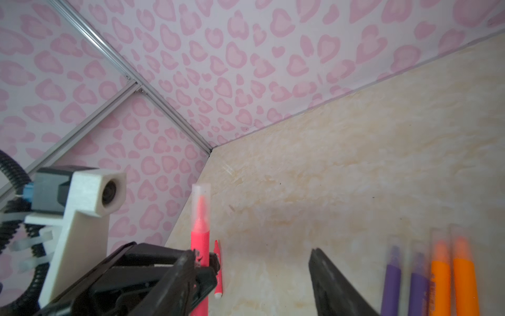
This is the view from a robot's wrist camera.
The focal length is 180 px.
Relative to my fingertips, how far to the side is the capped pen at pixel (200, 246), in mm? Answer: 39 mm left
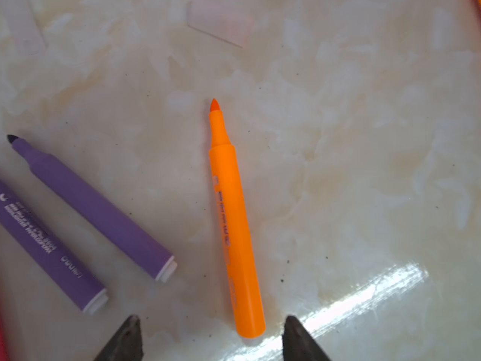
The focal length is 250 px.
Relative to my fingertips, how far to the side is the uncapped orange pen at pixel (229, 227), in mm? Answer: 12 mm right
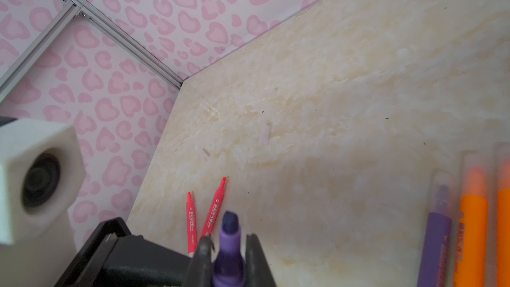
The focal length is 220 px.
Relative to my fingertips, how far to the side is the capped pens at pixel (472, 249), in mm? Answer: 187 mm right
